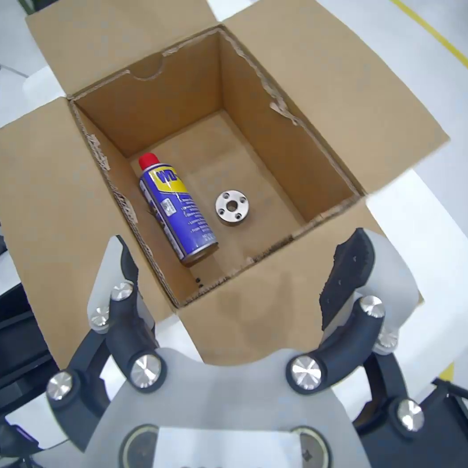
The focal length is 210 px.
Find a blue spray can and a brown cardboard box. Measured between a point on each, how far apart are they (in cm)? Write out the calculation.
Blue spray can: at (178, 209), depth ~ 31.8 cm
Brown cardboard box: at (268, 134), depth ~ 33.3 cm
Difference in the image plane ~ 18.4 cm
Depth difference = 33.3 - 31.8 = 1.5 cm
Distance = sqrt(difference in the image plane**2 + depth difference**2) = sqrt(18.4**2 + 1.5**2) = 18.5 cm
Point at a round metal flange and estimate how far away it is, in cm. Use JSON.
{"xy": [233, 207], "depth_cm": 38.9}
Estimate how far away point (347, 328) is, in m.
0.069
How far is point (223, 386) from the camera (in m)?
0.056
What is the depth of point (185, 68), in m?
0.307
